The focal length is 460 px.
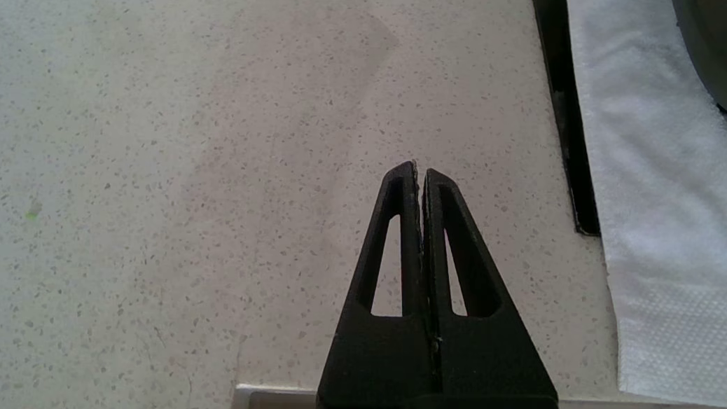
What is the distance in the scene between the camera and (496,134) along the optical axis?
33.6 centimetres

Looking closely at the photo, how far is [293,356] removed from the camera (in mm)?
265

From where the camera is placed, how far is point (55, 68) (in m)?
0.385

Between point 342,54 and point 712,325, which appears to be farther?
point 342,54

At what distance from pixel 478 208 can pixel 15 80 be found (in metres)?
0.391

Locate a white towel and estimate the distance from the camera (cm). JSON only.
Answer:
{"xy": [676, 236], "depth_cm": 29.5}

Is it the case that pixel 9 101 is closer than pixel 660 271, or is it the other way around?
pixel 660 271

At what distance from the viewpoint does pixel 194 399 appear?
256 millimetres

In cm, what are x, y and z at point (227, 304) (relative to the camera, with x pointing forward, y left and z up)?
(28.0, 8.3, -6.2)

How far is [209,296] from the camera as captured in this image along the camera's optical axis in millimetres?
283

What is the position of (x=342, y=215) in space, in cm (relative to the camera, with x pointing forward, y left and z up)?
(30.7, 1.4, -0.7)

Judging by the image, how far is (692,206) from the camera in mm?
303

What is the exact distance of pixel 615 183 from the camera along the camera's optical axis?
1.029ft

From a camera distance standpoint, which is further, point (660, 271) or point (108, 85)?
point (108, 85)

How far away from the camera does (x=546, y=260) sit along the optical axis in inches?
11.36

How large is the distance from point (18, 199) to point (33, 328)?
3.93 inches

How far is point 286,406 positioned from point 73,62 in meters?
0.339

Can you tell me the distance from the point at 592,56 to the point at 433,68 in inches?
5.12
